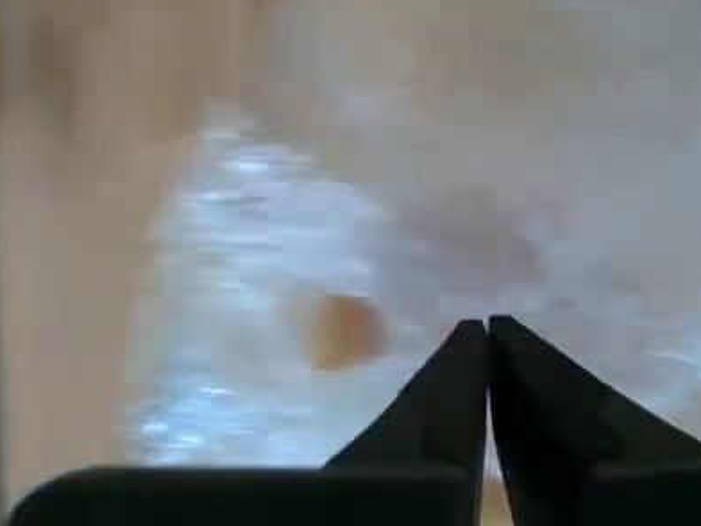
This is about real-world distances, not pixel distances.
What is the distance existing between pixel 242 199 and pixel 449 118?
88mm

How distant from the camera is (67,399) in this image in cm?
24.8

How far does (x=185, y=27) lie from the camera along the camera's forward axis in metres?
0.238

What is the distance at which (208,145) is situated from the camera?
0.781ft

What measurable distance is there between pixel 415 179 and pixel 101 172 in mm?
124

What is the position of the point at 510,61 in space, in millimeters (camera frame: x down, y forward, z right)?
(-80, 223, 64)

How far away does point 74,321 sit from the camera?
24.7cm

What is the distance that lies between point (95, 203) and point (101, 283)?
0.104 ft

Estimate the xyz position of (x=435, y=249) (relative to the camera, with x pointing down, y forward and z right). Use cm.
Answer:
(-0.5, 22.9, 3.4)

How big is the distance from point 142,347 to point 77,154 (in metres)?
0.080

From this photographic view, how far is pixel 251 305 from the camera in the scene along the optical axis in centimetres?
23.8

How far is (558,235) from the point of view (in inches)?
8.77

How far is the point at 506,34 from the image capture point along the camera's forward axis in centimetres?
22.2

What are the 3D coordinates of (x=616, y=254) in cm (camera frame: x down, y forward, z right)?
(-0.3, 22.0, 10.7)

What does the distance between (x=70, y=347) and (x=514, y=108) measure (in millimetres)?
199

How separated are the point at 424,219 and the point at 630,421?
170mm

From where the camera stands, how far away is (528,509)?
0.262 feet

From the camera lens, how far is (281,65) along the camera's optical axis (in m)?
0.233
